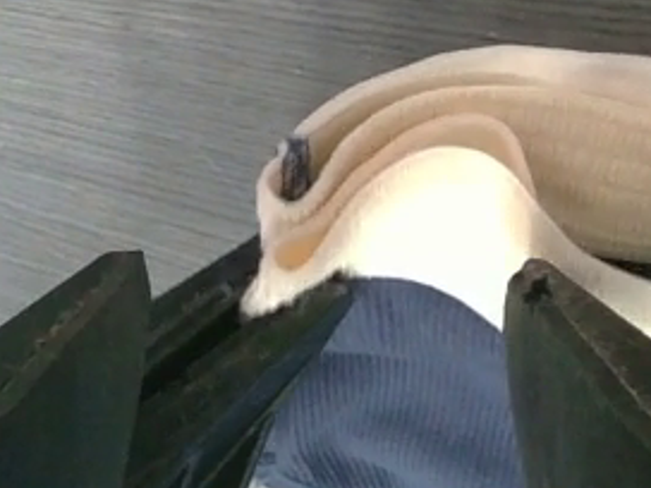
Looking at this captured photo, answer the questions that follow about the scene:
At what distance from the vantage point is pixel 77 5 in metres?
0.24

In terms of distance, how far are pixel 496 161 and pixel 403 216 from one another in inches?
0.67

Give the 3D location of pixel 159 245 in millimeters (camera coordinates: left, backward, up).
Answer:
(44, -276, 0)

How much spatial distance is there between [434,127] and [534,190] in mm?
19

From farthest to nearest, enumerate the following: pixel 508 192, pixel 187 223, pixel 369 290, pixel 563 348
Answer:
1. pixel 187 223
2. pixel 369 290
3. pixel 508 192
4. pixel 563 348

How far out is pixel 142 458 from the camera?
153 mm

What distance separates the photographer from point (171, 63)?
231mm

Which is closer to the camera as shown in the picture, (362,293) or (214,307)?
(214,307)

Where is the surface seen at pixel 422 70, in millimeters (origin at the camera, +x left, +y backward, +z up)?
(-16, -166, 28)

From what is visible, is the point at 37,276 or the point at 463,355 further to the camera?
the point at 37,276

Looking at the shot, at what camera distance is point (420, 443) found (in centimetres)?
23.8

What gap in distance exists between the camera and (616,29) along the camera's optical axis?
168 mm

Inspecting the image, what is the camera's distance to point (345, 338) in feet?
0.74

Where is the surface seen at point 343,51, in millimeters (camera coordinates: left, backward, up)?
(-4, -202, 38)

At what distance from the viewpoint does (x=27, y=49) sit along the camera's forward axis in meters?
0.26

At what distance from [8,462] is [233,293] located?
3.26 inches

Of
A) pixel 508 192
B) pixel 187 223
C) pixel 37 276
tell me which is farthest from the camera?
pixel 37 276

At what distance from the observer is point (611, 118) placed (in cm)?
15.8

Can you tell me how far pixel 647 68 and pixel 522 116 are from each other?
0.067ft

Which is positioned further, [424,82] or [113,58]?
[113,58]

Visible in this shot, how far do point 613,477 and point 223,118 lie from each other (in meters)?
0.16

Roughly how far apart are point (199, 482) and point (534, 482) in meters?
0.07

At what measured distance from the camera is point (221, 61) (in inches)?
8.75
